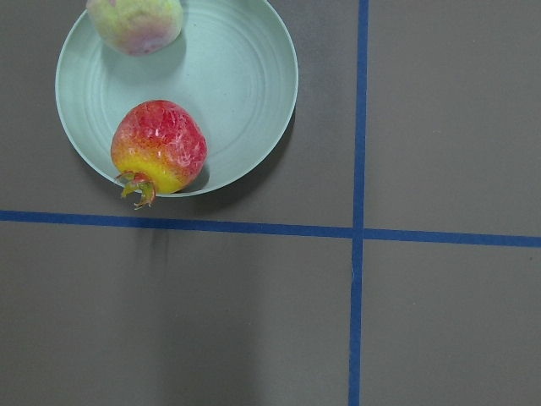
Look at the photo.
Question: Between the surface at column 178, row 375 and the surface at column 163, row 236, what's the distance? Roughly is fine.
Answer: 13 cm.

Question: The surface at column 518, row 309 and the surface at column 476, row 73: distance? Roughly is fine.
Answer: 23 cm.

Question: In this picture, how far from the camera is the surface at column 108, row 254? Roughly is fine.
Answer: 38 cm.

Question: Not the pixel distance, the real one: how far is the surface at column 30, row 361 from the surface at column 108, row 254? Roughly is fine.
Answer: 12 cm.

Question: Distance of the surface at column 518, row 309 from camera < 57 cm?
Answer: Yes.

Question: Give the depth of the surface at column 449, row 139 relative to the camera. Roughly is fine.
Answer: 38 cm.

Question: How far is the surface at column 163, row 236 from me, looking through this camera? Roughly is fine.
Answer: 38 cm.

